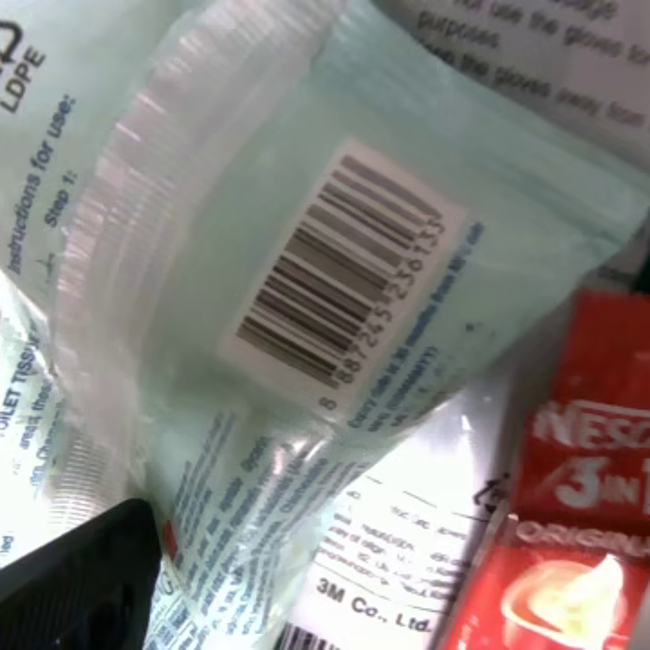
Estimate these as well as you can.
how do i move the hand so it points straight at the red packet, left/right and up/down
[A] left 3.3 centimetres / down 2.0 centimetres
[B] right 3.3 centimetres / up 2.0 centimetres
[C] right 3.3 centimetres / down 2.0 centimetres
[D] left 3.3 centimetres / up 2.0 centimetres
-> B
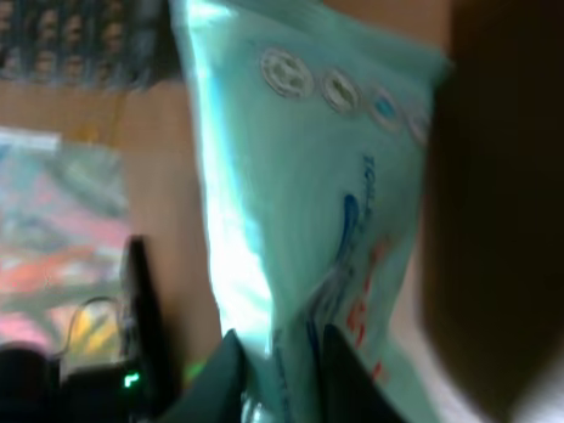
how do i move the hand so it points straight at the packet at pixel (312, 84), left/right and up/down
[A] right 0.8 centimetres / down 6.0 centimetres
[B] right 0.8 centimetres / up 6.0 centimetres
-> B
